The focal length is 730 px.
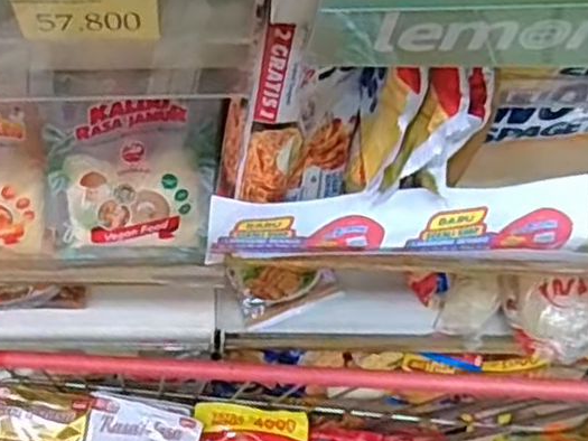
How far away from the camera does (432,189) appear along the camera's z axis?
0.39 meters

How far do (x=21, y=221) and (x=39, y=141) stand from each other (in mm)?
63

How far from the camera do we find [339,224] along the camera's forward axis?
0.41 m

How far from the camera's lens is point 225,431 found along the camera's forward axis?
0.69m

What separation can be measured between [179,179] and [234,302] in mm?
274

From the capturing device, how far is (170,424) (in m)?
0.67

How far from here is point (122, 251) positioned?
1.579ft

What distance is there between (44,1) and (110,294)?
499mm

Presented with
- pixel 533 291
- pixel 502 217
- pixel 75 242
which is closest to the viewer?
pixel 502 217

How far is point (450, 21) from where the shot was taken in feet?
0.84

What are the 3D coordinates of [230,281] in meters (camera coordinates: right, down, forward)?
(-0.063, 0.059, 0.708)

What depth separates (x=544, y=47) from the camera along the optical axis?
27.3 centimetres

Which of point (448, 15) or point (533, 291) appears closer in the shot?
point (448, 15)

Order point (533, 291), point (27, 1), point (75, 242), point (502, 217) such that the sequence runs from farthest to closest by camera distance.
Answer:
point (533, 291)
point (75, 242)
point (502, 217)
point (27, 1)

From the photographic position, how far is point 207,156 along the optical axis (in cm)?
45.2

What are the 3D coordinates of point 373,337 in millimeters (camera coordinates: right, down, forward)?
(75, 114, 729)

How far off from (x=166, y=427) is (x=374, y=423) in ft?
0.79

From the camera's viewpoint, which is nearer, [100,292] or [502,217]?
[502,217]

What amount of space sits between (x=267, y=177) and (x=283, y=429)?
0.38m

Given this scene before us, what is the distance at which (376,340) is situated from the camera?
733 millimetres

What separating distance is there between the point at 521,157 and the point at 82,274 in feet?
1.00

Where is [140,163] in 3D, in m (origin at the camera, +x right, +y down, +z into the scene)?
(-0.096, -0.036, 0.448)

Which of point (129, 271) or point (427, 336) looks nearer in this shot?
point (129, 271)
